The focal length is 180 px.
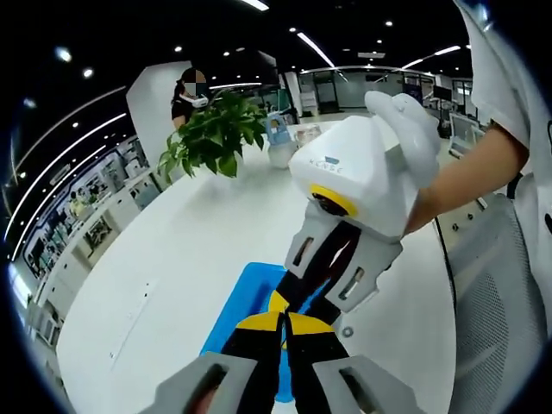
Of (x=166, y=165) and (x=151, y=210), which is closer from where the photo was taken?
(x=166, y=165)

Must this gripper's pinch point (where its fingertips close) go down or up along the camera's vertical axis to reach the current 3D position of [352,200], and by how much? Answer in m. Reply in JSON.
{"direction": "up", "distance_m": 0.068}

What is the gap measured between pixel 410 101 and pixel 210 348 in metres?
0.29

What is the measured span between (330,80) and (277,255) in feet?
19.20

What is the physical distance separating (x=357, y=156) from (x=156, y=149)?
3.23 meters

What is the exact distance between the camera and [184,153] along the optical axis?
1.555 ft

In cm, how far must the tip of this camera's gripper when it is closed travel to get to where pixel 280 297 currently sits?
3.6

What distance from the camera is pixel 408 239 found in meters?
0.29

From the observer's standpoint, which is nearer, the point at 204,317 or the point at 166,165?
the point at 204,317

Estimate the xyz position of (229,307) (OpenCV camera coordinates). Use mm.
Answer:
(-74, 114, 217)

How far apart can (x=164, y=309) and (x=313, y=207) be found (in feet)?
1.15

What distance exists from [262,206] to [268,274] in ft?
0.83

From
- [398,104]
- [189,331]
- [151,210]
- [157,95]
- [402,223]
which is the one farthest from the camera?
[157,95]

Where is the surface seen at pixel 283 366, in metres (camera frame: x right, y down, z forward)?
(-0.002, 0.182, 0.178)

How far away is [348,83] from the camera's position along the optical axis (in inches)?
159.17

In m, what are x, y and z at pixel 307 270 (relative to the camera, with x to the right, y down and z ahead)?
(0.018, 0.039, 0.143)

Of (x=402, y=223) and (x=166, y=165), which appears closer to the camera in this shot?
(x=402, y=223)

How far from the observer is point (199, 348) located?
0.21 m

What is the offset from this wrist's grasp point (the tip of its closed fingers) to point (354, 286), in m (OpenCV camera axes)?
(0.047, -0.011, 0.005)

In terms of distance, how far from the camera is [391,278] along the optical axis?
0.24 meters

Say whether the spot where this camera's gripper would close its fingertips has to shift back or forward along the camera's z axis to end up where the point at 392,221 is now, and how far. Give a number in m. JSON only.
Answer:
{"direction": "back", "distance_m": 0.031}

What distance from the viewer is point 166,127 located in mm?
2051

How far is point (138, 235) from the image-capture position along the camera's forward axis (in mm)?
539

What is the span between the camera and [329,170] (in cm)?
7.9

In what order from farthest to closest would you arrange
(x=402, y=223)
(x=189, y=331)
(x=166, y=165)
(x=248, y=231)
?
(x=166, y=165)
(x=248, y=231)
(x=189, y=331)
(x=402, y=223)

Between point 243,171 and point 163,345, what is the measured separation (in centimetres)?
68.3

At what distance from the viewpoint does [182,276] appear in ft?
1.12
